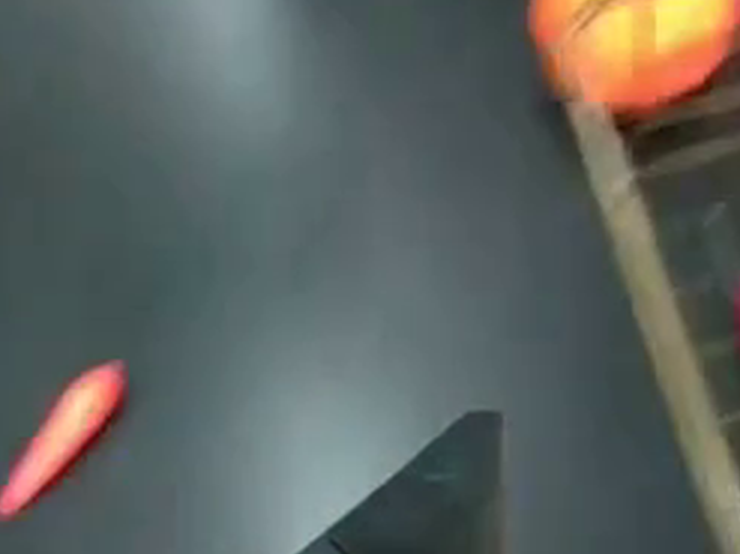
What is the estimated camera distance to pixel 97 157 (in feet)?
1.358

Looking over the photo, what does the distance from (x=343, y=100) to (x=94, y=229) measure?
0.355ft

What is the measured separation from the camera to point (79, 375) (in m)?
0.386

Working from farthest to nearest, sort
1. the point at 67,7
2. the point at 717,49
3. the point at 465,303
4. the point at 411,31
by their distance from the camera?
1. the point at 67,7
2. the point at 411,31
3. the point at 465,303
4. the point at 717,49

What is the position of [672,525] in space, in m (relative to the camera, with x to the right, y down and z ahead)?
(0.106, 0.088, 0.331)

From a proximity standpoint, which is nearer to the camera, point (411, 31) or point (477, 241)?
point (477, 241)

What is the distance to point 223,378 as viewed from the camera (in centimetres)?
37.7

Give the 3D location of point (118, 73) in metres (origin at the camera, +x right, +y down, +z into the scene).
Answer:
(-0.099, -0.083, 0.425)

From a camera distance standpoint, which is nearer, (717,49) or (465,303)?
(717,49)

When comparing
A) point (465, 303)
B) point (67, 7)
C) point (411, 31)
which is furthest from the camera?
point (67, 7)

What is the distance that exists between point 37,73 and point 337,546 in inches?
15.47

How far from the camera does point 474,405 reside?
14.04 inches

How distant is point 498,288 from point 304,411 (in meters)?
0.085

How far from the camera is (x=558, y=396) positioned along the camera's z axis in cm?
35.2

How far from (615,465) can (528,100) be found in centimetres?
14.9

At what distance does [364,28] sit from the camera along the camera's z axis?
1.354 feet

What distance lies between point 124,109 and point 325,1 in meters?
0.092

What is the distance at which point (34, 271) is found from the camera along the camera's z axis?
40.3 cm

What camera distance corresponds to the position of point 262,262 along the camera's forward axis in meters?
0.388

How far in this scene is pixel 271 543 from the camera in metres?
0.354

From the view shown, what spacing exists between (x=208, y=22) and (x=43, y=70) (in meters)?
0.069

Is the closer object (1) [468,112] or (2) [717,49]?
(2) [717,49]

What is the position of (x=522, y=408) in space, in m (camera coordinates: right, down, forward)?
(0.056, 0.048, 0.353)
